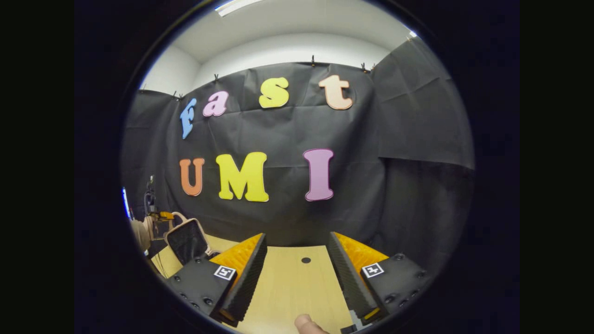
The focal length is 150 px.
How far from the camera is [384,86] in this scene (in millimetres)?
657

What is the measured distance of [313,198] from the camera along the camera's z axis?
0.815 m

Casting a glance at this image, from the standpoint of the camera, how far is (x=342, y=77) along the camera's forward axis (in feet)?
2.414

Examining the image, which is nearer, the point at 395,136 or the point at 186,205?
the point at 395,136

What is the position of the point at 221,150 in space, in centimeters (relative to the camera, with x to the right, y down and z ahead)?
(-45.9, -21.2, 83.8)

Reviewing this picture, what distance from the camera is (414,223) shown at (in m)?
0.619

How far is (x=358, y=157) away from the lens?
2.649ft

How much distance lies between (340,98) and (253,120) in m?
0.532

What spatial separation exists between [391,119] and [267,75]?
82.5 cm

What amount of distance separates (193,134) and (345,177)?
1082 mm

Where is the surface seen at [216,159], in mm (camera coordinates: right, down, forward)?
(-492, -148, 839)

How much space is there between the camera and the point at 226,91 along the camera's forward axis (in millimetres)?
801

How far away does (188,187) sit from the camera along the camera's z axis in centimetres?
91.0

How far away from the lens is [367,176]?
816mm

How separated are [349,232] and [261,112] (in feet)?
3.177

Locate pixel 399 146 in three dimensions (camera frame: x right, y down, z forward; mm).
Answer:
(563, -212, 680)

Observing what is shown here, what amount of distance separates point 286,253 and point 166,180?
119.2cm

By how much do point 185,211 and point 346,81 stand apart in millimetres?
1591

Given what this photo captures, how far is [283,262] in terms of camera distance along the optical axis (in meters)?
0.765
